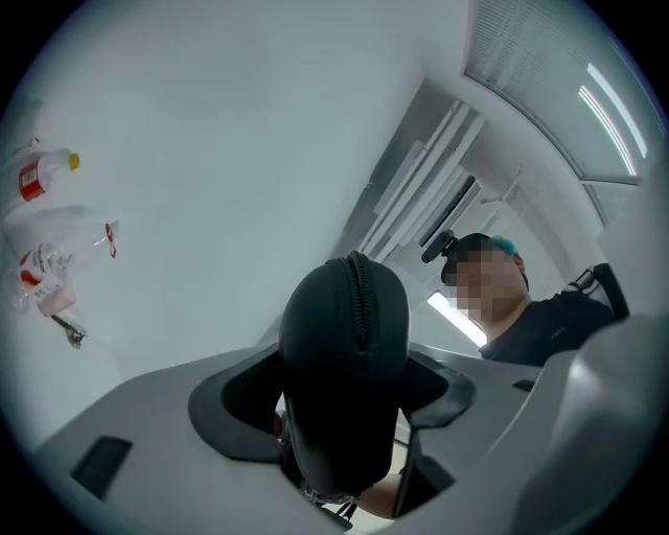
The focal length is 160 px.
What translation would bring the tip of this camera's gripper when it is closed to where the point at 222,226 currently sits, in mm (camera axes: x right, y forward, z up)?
(-429, 386, 201)

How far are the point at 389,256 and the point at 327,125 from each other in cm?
185.5

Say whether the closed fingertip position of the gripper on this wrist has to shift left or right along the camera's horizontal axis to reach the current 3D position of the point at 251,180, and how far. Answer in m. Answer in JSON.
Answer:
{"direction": "left", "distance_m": 0.310}

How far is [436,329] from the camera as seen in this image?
2422mm

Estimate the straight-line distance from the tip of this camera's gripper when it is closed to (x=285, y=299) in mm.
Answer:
1749

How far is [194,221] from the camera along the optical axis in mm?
389

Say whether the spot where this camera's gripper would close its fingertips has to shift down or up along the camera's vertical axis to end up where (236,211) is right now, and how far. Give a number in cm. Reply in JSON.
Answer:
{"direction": "up", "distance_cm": 25.9}

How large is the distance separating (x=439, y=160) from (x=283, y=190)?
150.1 centimetres

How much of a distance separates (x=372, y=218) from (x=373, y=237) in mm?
375

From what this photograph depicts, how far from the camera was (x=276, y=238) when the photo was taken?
85.6 cm

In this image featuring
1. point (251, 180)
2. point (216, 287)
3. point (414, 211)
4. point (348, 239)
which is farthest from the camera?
point (348, 239)

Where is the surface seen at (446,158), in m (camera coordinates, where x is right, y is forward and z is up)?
(1.051, 1.142, 1.032)

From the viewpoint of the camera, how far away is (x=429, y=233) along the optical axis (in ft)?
5.25

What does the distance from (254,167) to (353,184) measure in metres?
0.96

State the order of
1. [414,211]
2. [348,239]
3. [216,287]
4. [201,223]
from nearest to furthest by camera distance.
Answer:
[201,223] < [216,287] < [414,211] < [348,239]

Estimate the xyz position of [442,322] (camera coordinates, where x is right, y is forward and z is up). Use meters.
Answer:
(1.806, 2.302, -0.958)

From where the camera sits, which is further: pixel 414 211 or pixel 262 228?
pixel 414 211

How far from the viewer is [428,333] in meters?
2.54

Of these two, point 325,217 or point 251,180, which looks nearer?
point 251,180

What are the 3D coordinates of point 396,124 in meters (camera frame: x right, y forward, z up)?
(0.532, 1.063, 1.255)

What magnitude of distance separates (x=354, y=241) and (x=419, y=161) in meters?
1.36

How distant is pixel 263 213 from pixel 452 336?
3.23m

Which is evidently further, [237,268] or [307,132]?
[237,268]

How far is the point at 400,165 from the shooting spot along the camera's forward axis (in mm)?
1403

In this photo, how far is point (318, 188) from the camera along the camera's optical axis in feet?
2.85

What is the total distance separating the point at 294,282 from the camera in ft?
5.29

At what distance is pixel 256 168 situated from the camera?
46.3 centimetres
